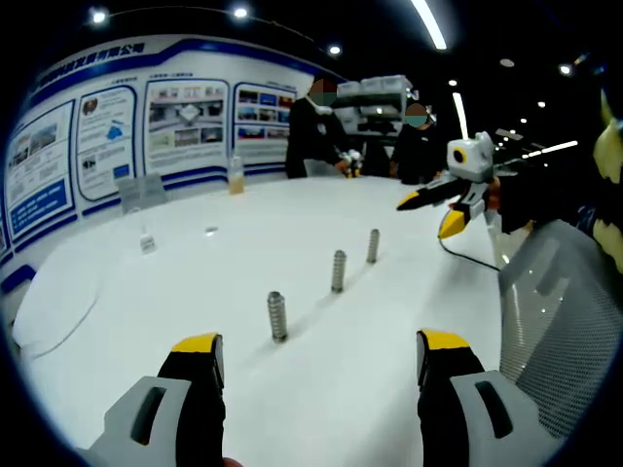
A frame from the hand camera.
Let me know the depth of pixel (x=308, y=174).
(A) 154 cm (B) 91 cm
-> (A)
More than 48 cm between the camera and pixel (x=422, y=255)?
(A) No (B) Yes
-> (A)
61 cm: is pixel (x=192, y=94) farther than that from the camera?
(A) Yes (B) No
-> (A)
Estimate depth: pixel (x=338, y=106).
(A) 273 cm (B) 169 cm (C) 104 cm (D) 64 cm
-> (A)
Can you tell how far pixel (x=236, y=106) is from the camera?
(A) 183 cm (B) 86 cm
-> (A)
